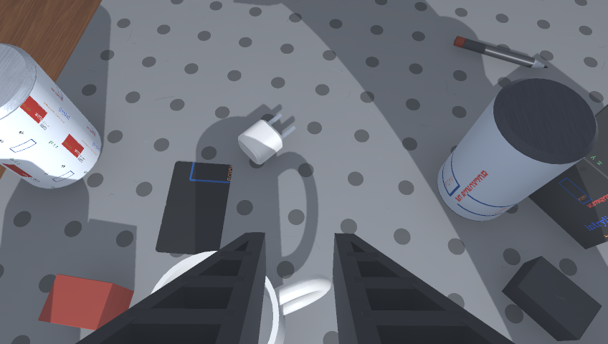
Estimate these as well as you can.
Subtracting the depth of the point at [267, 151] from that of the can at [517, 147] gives -4.3 inches.
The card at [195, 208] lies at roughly 13.6 inches from the camera.
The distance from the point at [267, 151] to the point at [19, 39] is 57.0 inches.
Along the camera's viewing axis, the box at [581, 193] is 12.0 inches out.
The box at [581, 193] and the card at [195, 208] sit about 12.5 inches from each other.
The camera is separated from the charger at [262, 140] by 13.7 inches.
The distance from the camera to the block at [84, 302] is 10.7 inches.
